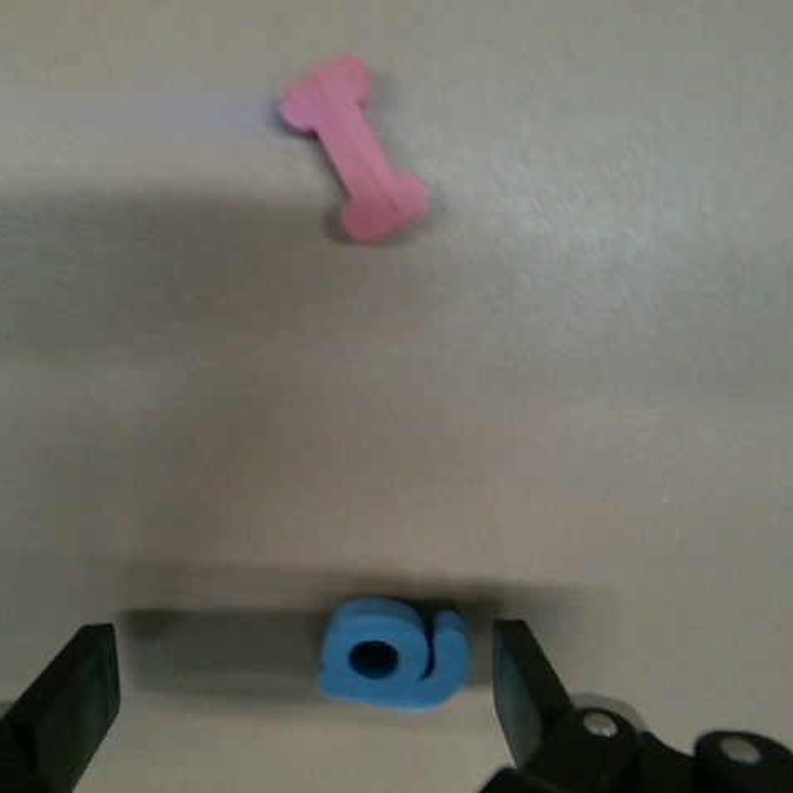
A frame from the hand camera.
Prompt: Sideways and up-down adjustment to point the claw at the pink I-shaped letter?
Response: Right 0.5 inches; up 4.4 inches

